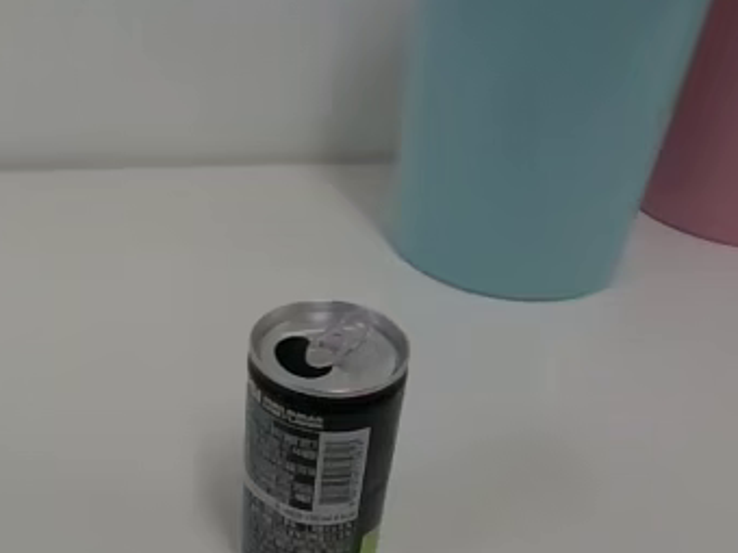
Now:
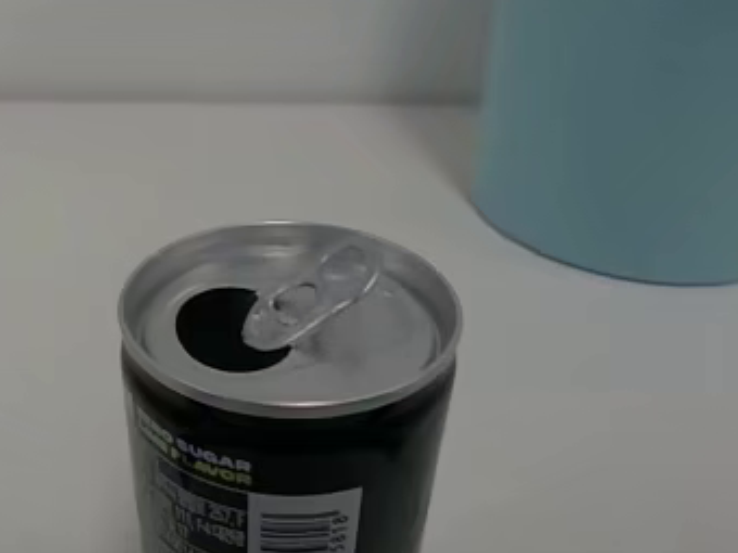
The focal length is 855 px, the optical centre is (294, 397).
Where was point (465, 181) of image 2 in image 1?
[389, 226]
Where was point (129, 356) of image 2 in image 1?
[256, 367]
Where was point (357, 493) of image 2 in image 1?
[368, 430]
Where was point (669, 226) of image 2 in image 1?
[529, 263]
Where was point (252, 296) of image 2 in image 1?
[307, 340]
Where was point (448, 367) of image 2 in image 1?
[404, 372]
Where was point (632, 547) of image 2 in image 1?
[507, 470]
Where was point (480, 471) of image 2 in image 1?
[414, 431]
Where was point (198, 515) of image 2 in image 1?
[294, 445]
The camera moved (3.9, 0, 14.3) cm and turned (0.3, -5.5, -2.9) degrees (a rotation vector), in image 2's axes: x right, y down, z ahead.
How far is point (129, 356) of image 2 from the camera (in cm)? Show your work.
Same point in image 1: (256, 367)
Lens distortion: small
Corrected for the turn = (256, 367) rotated by (-0.3, 5.5, 2.9) degrees = (340, 372)
Disparity in x = 340 - 129 = 211 px
Pixels from centre = 340 - 294 = 46 px
Depth = (focal length * move right - pixels from centre * move ahead) / disparity = (855 * 3.9 - 46 * 14.3) / 211 = (3334.5 - 657.8) / 211 = 2676.7 / 211 = 12.7 cm
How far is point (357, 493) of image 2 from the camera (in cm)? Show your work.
Same point in image 1: (368, 430)
Lens distortion: small
Corrected for the turn = (368, 430) rotated by (-0.3, 5.5, 2.9) degrees = (450, 441)
Disparity in x = 450 - 357 = 93 px
Pixels from centre = 450 - 294 = 156 px
Depth = (focal length * move right - pixels from centre * move ahead) / disparity = (855 * 3.9 - 156 * 14.3) / 93 = (3334.5 - 2230.8) / 93 = 1103.7 / 93 = 11.9 cm
